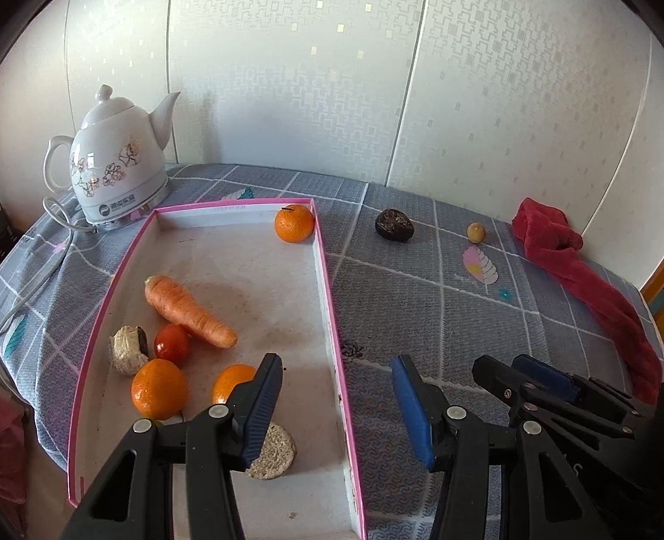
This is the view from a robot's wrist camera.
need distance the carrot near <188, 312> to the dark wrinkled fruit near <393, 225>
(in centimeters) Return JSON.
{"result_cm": 21.5}

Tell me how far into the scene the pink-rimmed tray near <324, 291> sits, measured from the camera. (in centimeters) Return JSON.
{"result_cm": 19.8}

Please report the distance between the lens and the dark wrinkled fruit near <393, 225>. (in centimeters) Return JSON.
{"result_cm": 27.9}

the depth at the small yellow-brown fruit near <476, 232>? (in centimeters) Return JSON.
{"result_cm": 30.0}

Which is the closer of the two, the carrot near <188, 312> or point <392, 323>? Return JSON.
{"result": "carrot near <188, 312>"}

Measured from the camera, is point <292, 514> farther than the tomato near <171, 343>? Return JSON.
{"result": false}

